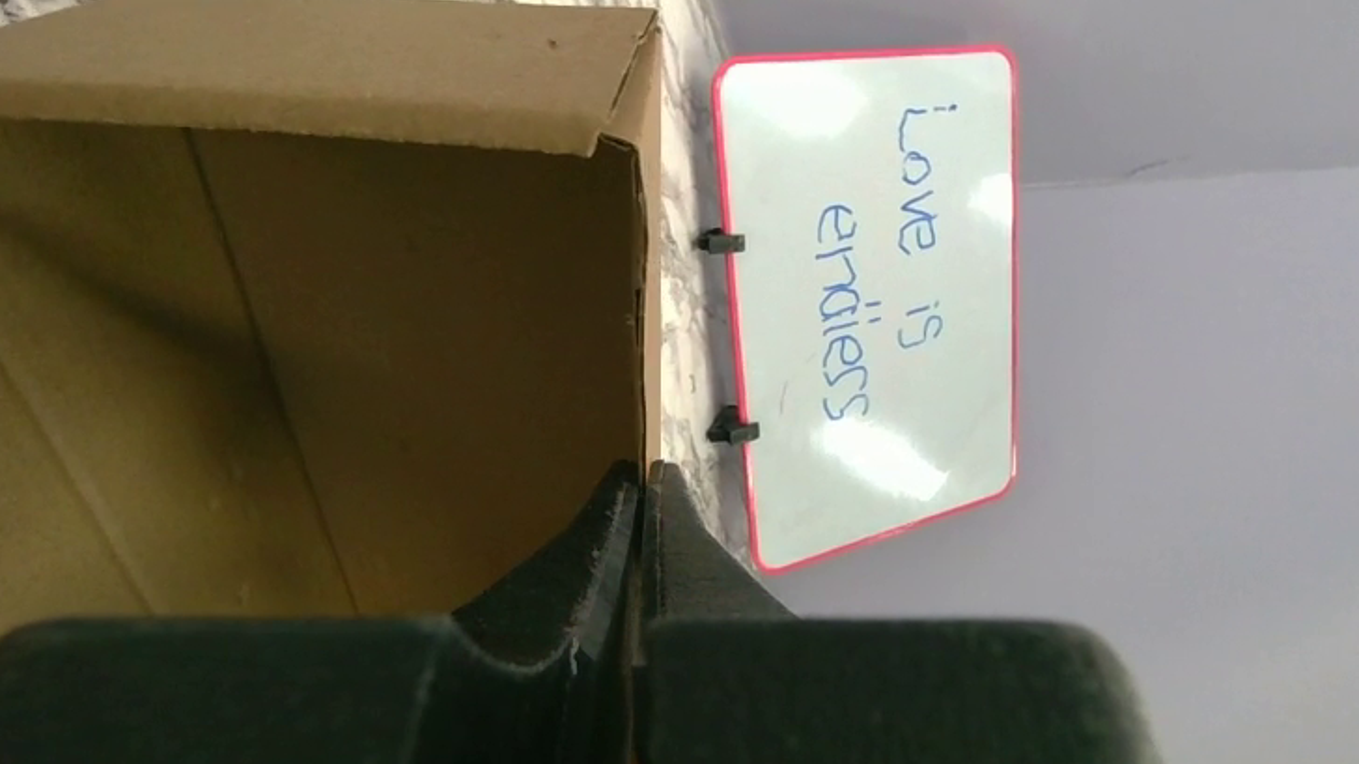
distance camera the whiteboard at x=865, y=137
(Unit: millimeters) ~649 mm
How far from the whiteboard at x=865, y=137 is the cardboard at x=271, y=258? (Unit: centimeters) ~56 cm
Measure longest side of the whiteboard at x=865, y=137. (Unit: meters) ~0.42 m
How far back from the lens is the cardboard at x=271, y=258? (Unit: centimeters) ~17 cm
